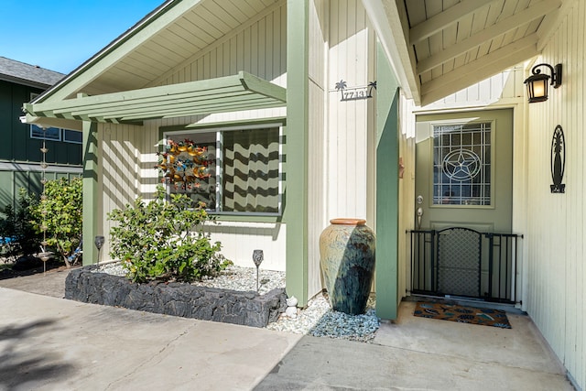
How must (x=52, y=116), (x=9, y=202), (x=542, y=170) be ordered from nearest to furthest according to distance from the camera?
(x=542, y=170) < (x=52, y=116) < (x=9, y=202)

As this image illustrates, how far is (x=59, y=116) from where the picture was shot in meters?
5.26

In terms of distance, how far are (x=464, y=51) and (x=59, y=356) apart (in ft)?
13.7

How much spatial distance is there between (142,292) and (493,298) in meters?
3.98

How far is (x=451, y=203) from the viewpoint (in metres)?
4.40

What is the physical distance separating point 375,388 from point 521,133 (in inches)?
124

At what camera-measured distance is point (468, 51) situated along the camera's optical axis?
3295 millimetres

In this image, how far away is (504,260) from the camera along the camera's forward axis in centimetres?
416

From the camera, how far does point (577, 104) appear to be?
252cm

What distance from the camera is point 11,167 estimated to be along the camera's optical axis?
784 centimetres

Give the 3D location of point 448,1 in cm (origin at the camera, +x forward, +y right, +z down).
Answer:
(237, 100, -125)

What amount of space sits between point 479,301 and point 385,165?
2.03 meters

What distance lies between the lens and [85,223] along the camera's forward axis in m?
5.62

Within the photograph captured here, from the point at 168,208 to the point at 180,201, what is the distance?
0.77 feet

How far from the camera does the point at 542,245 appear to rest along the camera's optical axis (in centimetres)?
334

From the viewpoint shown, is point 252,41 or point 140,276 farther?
point 252,41

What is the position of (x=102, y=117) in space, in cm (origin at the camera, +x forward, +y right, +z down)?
(562, -292, -119)

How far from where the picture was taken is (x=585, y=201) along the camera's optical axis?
235 centimetres

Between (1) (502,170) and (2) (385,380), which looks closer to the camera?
(2) (385,380)

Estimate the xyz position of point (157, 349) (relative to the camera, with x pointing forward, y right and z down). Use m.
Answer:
(3.12, -1.16, 1.31)

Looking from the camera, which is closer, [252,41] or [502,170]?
[502,170]

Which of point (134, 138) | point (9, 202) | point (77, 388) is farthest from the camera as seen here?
point (9, 202)

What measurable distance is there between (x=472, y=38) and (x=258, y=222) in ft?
11.5
